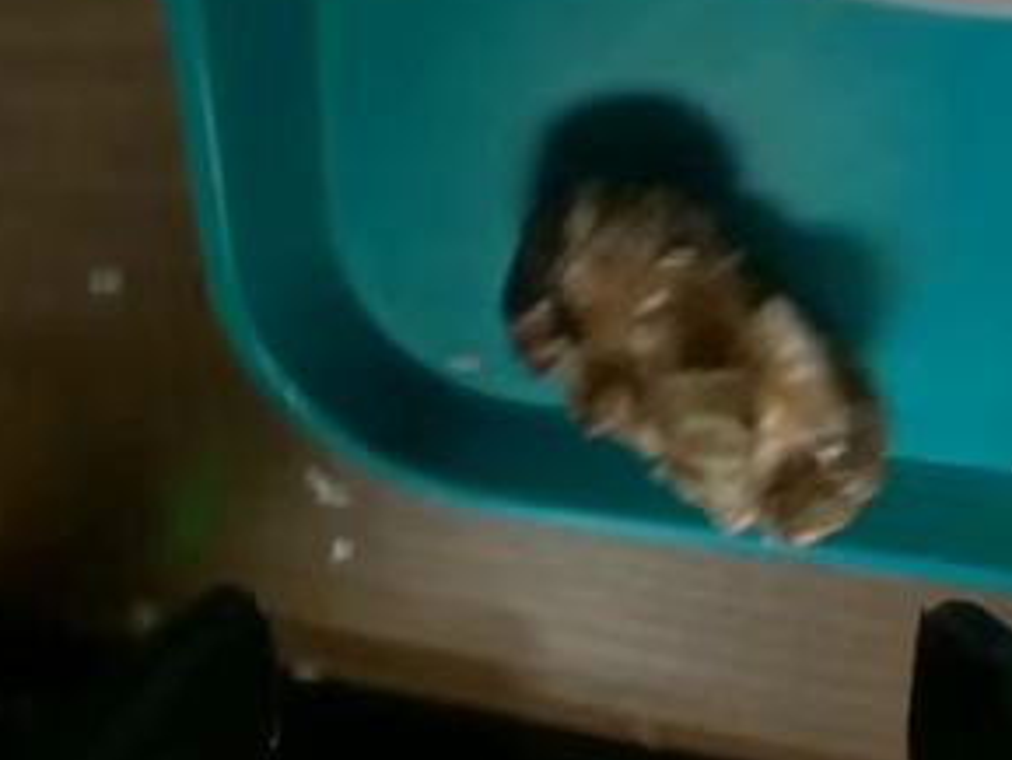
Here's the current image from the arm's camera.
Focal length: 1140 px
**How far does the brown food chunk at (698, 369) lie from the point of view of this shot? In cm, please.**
About 16.6 cm from the camera.

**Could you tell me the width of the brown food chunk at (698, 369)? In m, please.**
Probably around 0.032 m.

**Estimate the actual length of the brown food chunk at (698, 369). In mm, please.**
62 mm.

